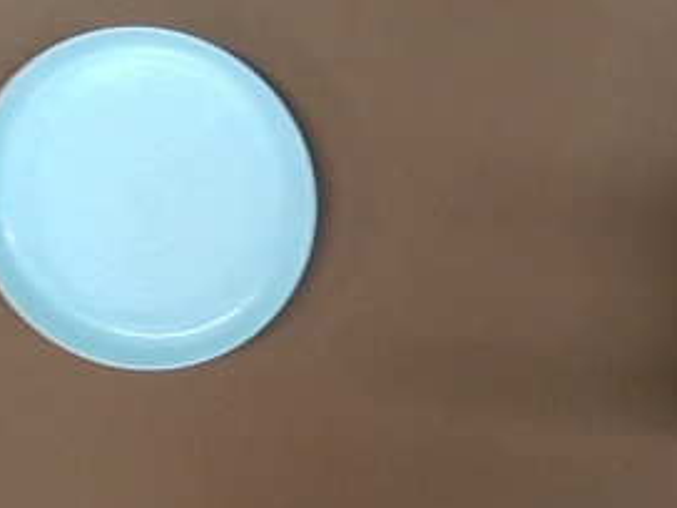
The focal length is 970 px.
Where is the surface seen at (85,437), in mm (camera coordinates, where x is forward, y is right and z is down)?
(568, -150, 109)

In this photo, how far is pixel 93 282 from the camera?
0.545 meters

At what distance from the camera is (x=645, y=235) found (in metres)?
0.542

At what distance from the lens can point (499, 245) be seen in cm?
54.4

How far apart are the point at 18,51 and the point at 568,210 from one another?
31.2cm

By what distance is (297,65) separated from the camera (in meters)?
0.524

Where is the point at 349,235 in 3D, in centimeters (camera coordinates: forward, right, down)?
(54.3, 0.6, -1.0)

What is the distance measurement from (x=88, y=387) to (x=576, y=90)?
0.323 metres

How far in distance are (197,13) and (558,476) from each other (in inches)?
13.27

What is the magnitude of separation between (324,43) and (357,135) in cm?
5.2

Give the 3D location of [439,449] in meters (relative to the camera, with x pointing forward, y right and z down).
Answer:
(0.569, 0.060, 0.117)

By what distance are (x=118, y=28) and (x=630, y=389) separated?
0.350m

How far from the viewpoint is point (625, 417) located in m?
0.565

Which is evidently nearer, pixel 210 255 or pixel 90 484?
pixel 210 255

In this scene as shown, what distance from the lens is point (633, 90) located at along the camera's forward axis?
20.72 inches

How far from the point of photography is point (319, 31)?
0.521 metres

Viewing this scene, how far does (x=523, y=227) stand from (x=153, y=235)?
8.14 inches

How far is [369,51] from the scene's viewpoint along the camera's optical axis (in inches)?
20.58

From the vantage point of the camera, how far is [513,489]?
1.883ft
